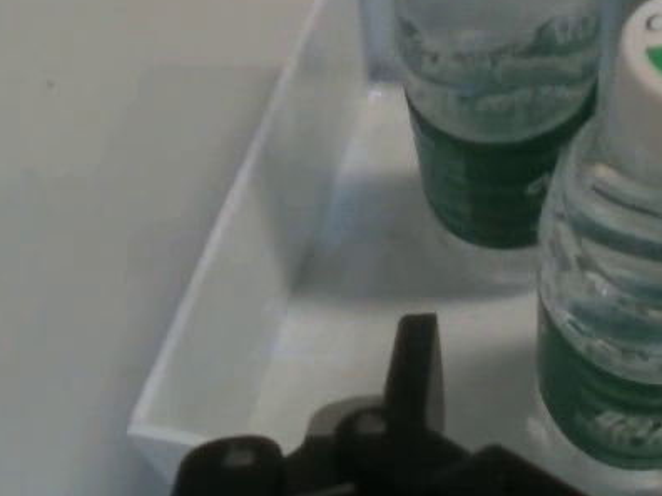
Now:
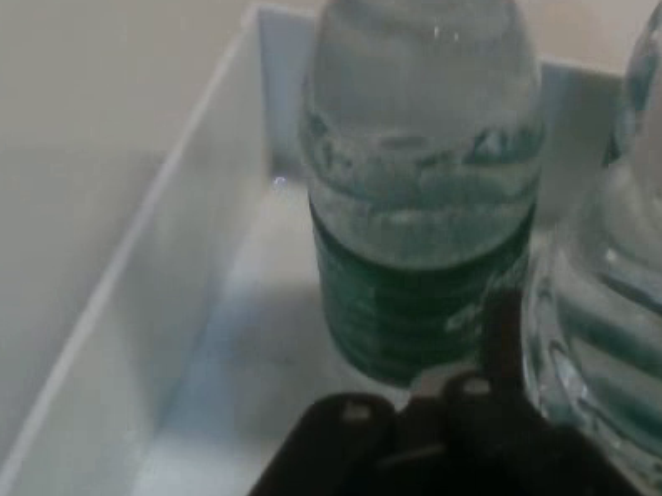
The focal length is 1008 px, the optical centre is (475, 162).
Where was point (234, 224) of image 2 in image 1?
[344, 121]
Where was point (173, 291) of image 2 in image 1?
[298, 176]
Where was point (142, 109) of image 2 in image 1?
[257, 26]
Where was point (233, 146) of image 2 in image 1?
[338, 53]
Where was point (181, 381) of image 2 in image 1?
[310, 253]
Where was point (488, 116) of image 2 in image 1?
[549, 12]
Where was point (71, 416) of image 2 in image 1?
[229, 274]
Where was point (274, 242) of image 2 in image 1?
[378, 136]
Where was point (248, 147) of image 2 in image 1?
[350, 54]
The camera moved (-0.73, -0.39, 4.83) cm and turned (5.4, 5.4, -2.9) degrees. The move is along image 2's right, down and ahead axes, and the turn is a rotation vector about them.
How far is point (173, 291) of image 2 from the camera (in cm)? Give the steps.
Match in image 1: (298, 176)
Lens distortion: small
With the camera's turn undone = (298, 176) rotated by (-5.4, -5.4, 2.9) degrees = (194, 261)
Shift in y = 261 − 291 = -30 px
Pixels from centre = 261 − 162 = 99 px
Depth = (focal length × move down − pixels from centre × move ahead) / shift = (1008 × (-0.39) − 99 × 4.83) / (-30) = (-393.12 − 478.17) / (-30) = -871.29 / (-30) = 29.0 cm
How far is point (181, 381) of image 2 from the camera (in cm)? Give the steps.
Match in image 1: (310, 253)
Lens distortion: small
With the camera's turn undone = (310, 253) rotated by (-5.4, -5.4, 2.9) degrees = (201, 342)
Shift in y = 342 − 381 = -39 px
Pixels from centre = 342 − 162 = 180 px
Depth = (focal length × move down − pixels from centre × move ahead) / shift = (1008 × (-0.39) − 180 × 4.83) / (-39) = (-393.12 − 869.4) / (-39) = -1262.52 / (-39) = 32.4 cm
